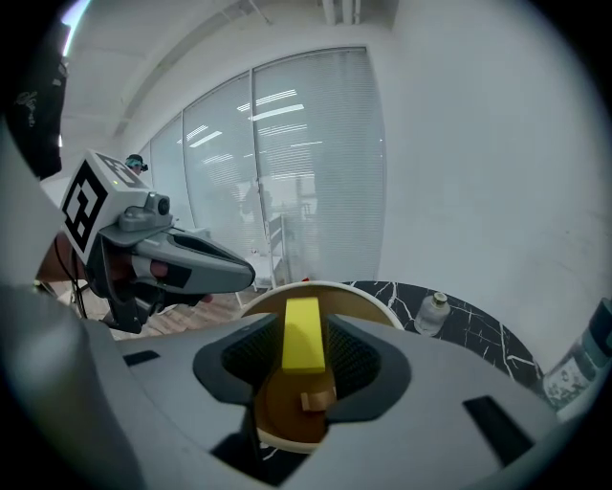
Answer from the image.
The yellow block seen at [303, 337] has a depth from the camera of 0.11 m.
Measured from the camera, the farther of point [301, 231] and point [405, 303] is point [301, 231].
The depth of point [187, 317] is 1.21 m.
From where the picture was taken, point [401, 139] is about 0.80 m away.
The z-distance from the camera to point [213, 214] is 1.51 m.
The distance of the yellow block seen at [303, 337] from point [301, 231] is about 1.24 m.
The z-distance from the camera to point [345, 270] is 1.36 m.
